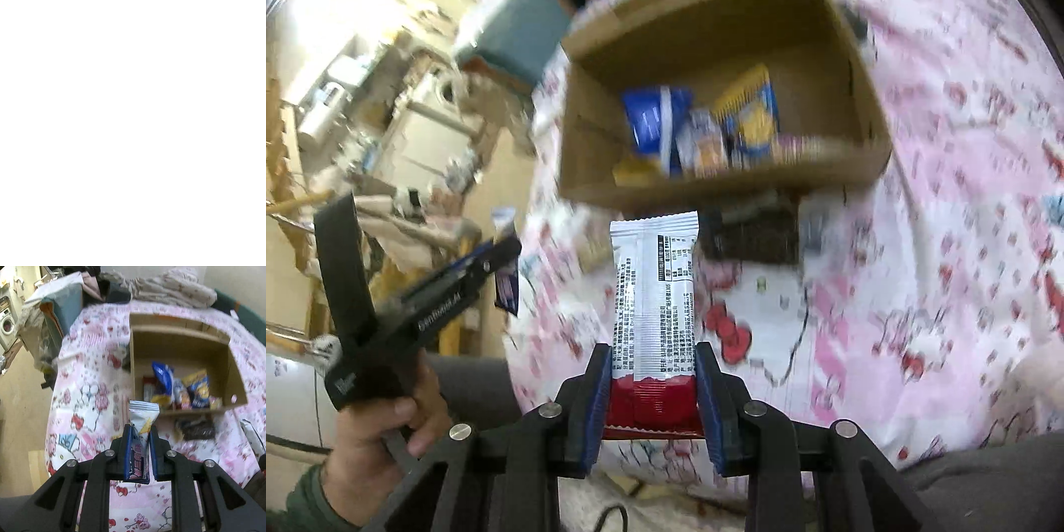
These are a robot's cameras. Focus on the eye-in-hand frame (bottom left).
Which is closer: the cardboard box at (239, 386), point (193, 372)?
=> cardboard box at (239, 386)
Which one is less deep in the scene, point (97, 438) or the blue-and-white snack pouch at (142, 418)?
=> blue-and-white snack pouch at (142, 418)
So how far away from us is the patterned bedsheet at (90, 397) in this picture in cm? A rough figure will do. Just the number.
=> 31
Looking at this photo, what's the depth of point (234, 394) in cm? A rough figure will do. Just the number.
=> 26
